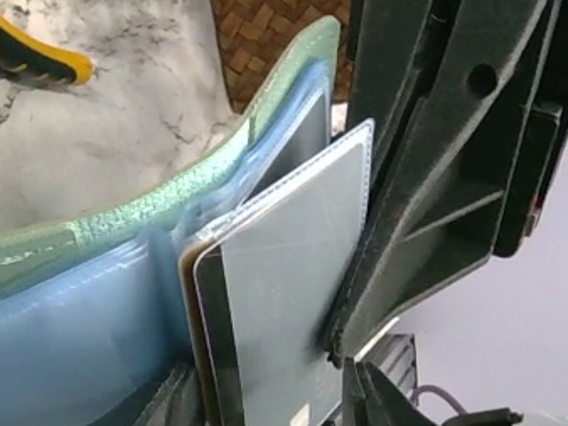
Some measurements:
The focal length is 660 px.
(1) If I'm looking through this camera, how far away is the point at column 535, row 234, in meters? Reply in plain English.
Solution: Seen from the camera, the point at column 535, row 234 lies at a depth of 0.736 m.
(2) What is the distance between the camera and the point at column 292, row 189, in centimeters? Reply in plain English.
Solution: The point at column 292, row 189 appears at a camera distance of 13.4 cm.
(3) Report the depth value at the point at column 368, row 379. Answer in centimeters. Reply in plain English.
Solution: The point at column 368, row 379 has a depth from the camera of 12.2 cm.
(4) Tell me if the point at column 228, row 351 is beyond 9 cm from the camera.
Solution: yep
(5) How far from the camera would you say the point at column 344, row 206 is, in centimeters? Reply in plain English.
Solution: The z-distance from the camera to the point at column 344, row 206 is 15.4 cm.
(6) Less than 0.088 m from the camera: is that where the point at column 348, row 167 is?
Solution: nope
